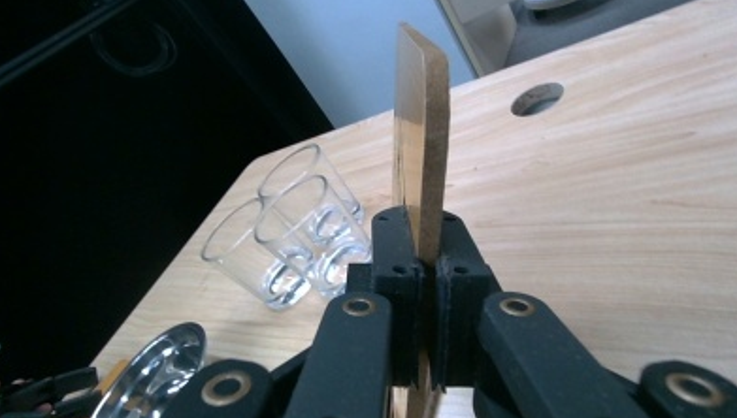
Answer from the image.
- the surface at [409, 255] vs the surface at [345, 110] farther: The surface at [345, 110].
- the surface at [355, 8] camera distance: 5.2 feet.
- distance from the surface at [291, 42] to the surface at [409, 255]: 6.1 feet.
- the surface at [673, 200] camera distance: 0.8 feet.
